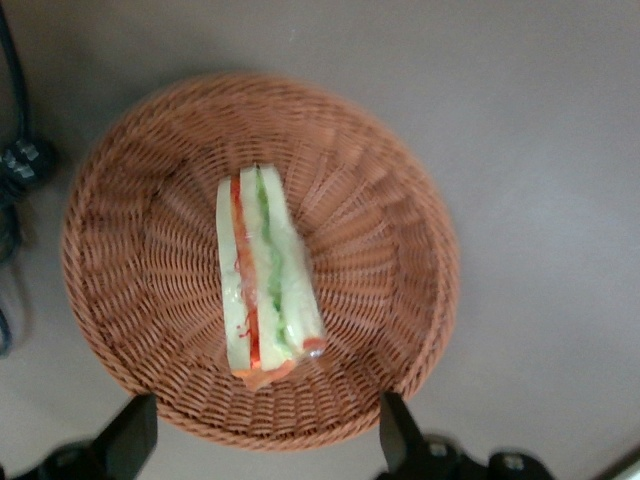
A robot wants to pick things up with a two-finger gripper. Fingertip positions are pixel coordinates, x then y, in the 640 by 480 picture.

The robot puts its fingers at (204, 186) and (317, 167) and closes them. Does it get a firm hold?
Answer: No

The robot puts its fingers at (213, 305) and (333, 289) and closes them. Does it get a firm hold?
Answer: Yes

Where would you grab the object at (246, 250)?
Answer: [[210, 287], [322, 254]]

